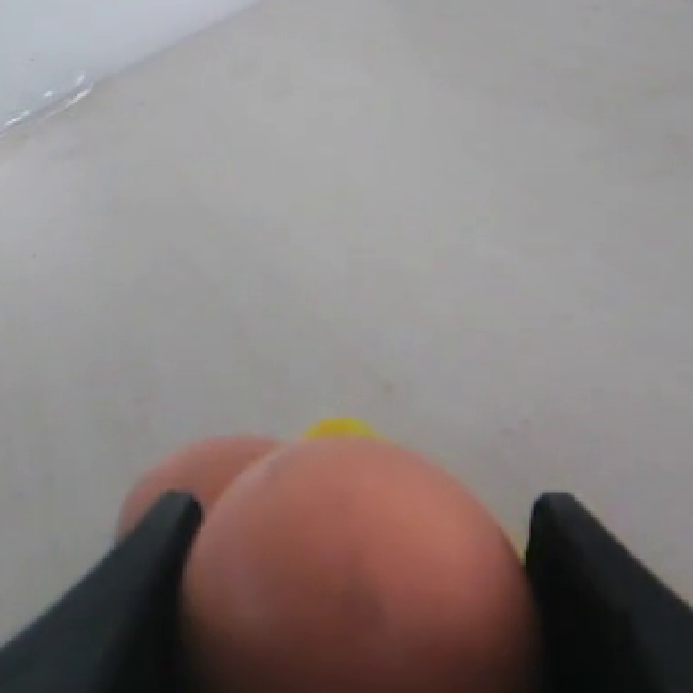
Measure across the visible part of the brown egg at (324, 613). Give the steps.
True size ≈ 3.8 cm
Edges: (184, 613), (535, 613)
Size in pixels = 535 - 184 = 351 px
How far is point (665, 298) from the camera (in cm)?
25.1
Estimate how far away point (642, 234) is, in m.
0.28
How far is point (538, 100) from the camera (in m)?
0.38
